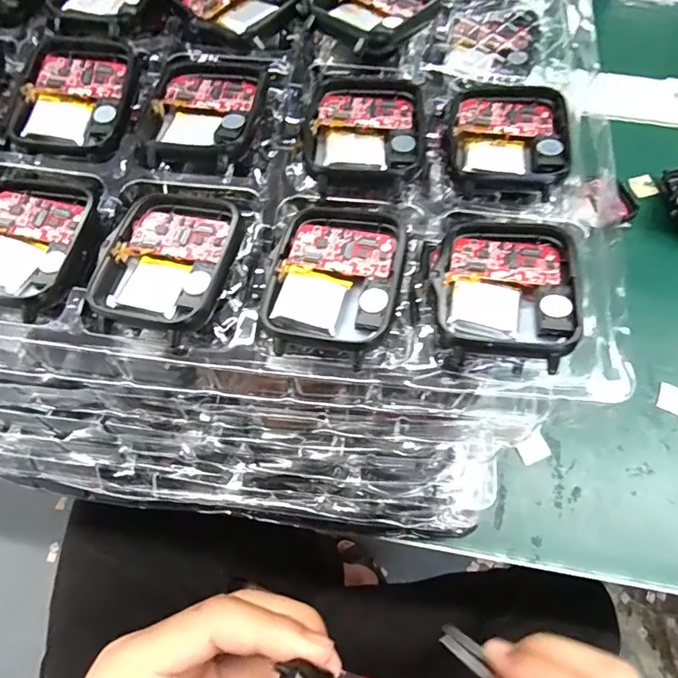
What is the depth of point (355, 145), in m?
0.149
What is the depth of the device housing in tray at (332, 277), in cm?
13.5
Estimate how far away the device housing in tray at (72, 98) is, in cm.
16.2
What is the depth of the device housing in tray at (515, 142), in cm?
15.2
